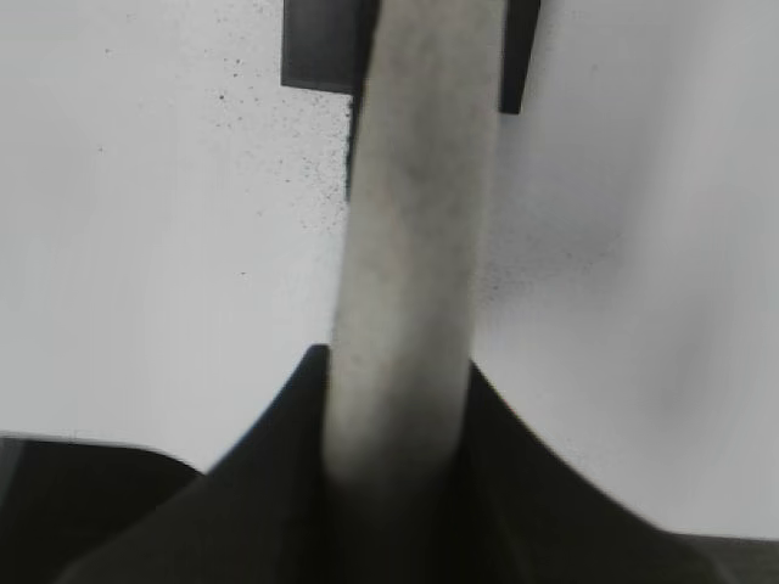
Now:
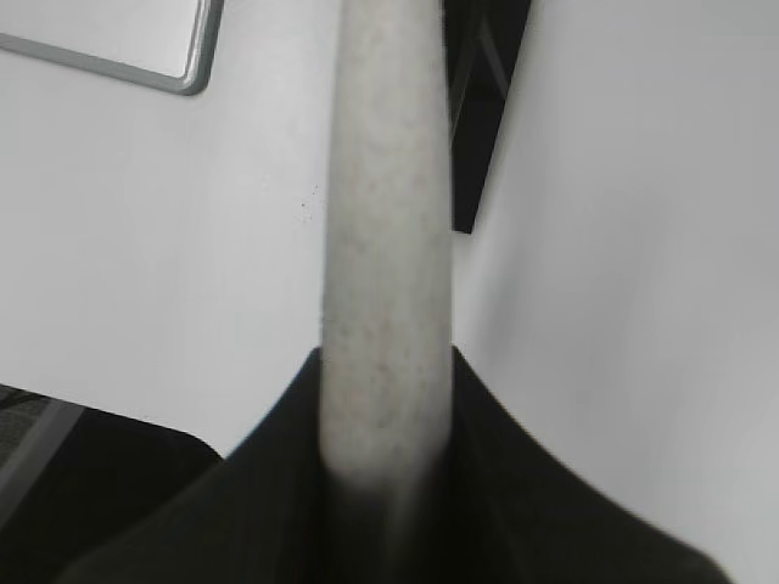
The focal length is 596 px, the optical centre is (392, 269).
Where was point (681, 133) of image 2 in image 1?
out of view
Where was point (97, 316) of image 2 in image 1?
out of view
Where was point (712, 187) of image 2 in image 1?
out of view
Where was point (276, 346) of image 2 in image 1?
[226, 321]
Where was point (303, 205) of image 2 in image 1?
[218, 95]
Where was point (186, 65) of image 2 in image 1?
out of view
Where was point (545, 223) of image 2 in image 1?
[647, 73]
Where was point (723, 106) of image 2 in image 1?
out of view
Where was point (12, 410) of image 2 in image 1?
out of view
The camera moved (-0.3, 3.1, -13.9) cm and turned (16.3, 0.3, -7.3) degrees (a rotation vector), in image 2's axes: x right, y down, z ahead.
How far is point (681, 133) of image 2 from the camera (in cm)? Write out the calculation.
Match in image 1: out of view, so can't triangulate
Estimated depth ≈ 33.0 cm
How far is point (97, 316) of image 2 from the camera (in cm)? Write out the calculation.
Match in image 1: out of view, so can't triangulate
Estimated depth ≈ 35.9 cm
